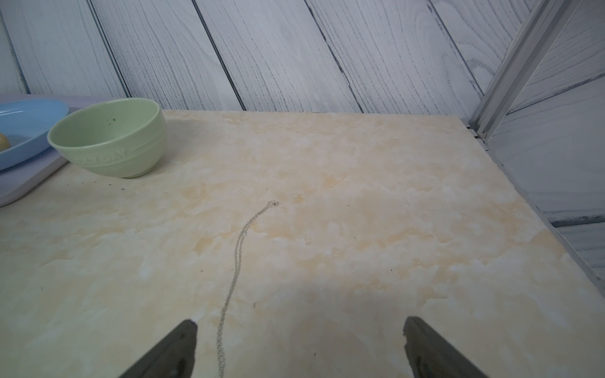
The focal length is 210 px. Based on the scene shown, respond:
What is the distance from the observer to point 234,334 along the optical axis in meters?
0.161

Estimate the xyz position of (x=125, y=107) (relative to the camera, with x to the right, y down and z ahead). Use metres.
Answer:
(-0.239, -0.117, 0.290)

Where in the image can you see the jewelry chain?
[236, 261]

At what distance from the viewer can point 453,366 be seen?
66 mm

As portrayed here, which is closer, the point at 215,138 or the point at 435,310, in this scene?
the point at 435,310

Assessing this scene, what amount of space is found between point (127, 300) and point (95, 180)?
178 mm

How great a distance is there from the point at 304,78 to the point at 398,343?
1.178ft

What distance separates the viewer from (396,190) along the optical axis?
0.256 metres

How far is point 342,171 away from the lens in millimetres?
279

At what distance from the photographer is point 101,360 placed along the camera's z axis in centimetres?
15.1

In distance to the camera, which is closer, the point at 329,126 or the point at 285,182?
the point at 285,182

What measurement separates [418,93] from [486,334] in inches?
13.52

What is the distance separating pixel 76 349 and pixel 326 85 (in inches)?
16.16

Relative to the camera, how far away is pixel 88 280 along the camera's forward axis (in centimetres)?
18.9

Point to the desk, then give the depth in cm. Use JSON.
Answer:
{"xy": [360, 212], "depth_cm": 23.5}

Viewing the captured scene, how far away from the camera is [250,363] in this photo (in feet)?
0.491

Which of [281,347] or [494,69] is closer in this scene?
[281,347]

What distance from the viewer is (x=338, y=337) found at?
15.9 cm

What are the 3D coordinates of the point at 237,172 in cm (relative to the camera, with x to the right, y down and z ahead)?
(-8.1, -3.3, 27.9)
